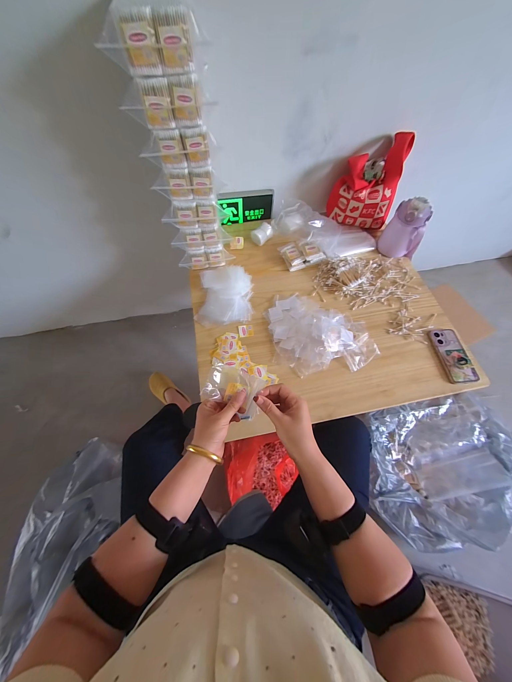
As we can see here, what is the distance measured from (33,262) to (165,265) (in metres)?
0.667

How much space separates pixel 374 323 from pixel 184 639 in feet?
2.406

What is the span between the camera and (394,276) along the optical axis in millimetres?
789

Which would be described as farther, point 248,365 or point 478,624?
point 478,624

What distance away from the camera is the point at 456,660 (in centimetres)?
23.5

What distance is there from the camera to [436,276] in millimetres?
1682

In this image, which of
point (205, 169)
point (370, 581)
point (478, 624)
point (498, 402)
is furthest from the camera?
point (498, 402)

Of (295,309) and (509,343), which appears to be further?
(509,343)

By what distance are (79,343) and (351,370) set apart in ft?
4.193

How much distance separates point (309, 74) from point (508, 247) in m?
1.714

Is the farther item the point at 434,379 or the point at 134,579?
the point at 434,379

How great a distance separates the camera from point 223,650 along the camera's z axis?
181 mm

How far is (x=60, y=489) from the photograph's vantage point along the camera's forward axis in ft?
2.789

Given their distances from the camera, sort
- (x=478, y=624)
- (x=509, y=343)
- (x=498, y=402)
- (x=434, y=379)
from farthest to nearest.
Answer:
1. (x=509, y=343)
2. (x=498, y=402)
3. (x=478, y=624)
4. (x=434, y=379)

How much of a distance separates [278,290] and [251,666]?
0.730 meters

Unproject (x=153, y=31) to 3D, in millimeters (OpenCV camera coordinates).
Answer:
(-169, -509, 382)

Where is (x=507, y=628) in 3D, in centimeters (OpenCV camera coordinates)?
(76.5, 87.5, 70.8)

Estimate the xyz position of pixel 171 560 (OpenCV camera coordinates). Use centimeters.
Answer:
(-11.9, 31.0, 33.0)

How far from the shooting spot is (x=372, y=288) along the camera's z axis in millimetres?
758

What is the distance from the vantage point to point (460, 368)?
0.628 metres

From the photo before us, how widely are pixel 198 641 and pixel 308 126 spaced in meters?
1.059

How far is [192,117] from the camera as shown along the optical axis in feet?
1.567

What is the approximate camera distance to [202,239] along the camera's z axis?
2.339ft
